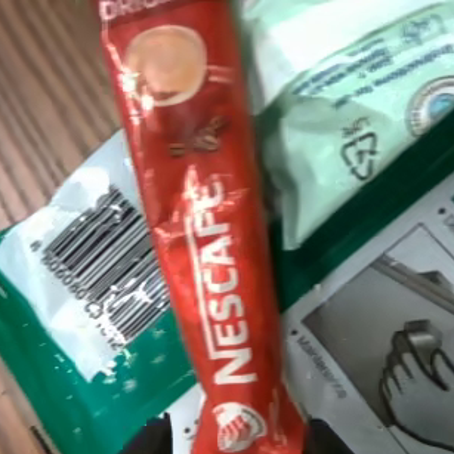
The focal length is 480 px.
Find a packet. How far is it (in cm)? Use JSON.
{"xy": [170, 49], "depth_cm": 9.8}
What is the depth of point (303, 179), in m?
0.105
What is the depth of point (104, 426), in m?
0.134
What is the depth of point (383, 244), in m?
0.118
